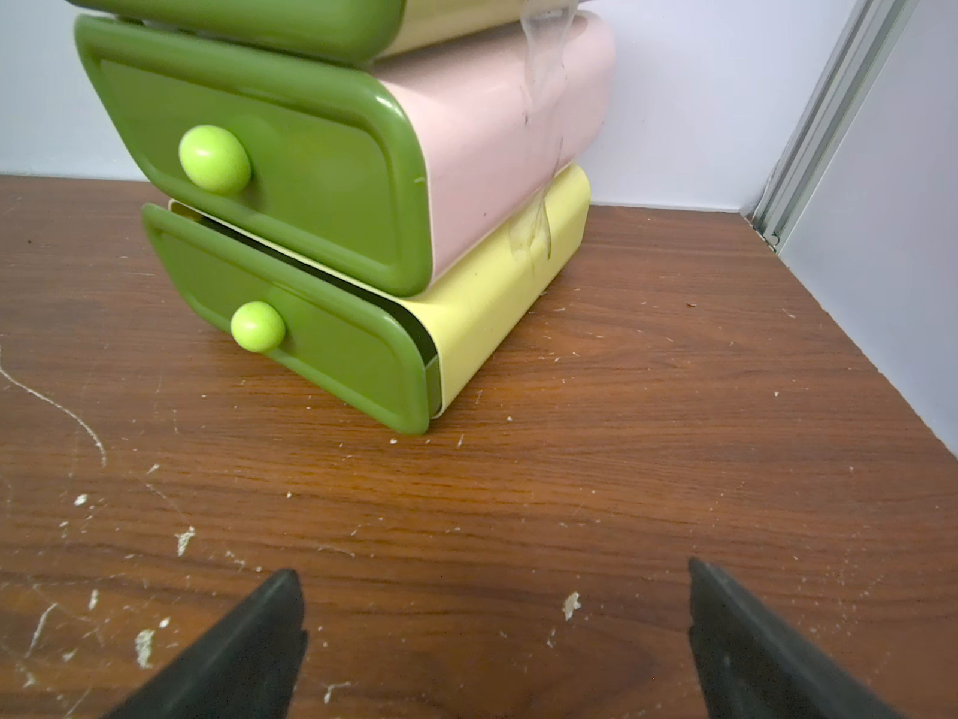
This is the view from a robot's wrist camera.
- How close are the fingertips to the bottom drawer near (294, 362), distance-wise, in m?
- 0.177 metres.
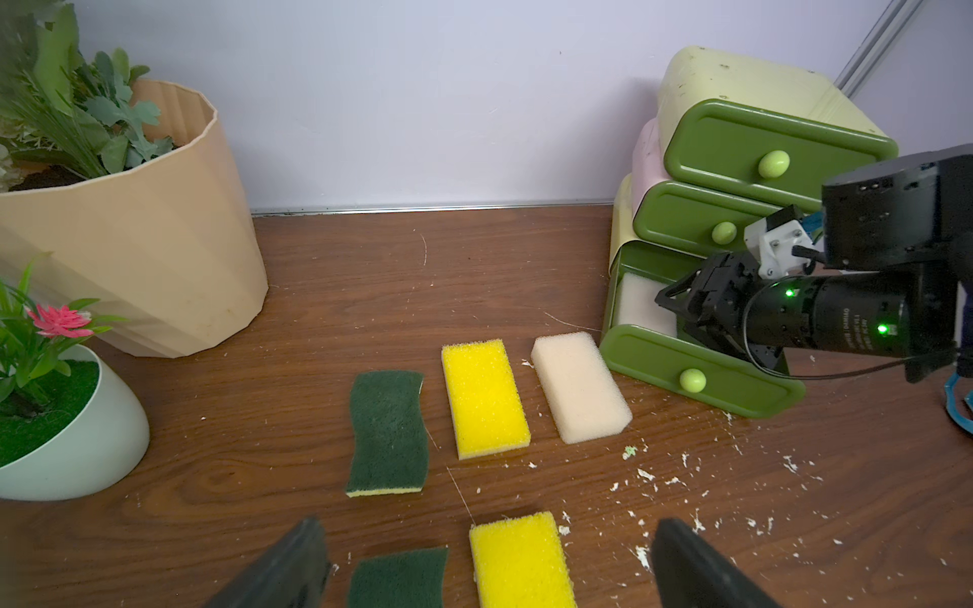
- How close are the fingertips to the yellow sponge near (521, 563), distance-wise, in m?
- 0.204 metres.
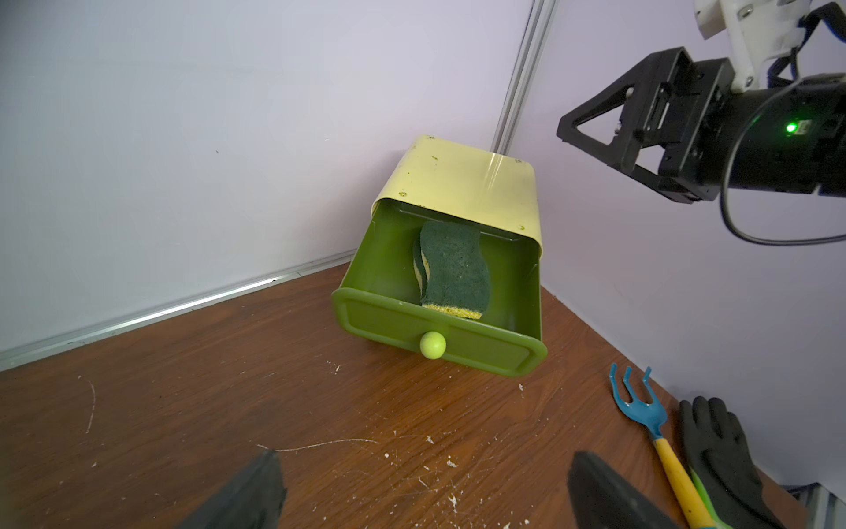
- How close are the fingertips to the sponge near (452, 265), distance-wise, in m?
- 0.243 metres.
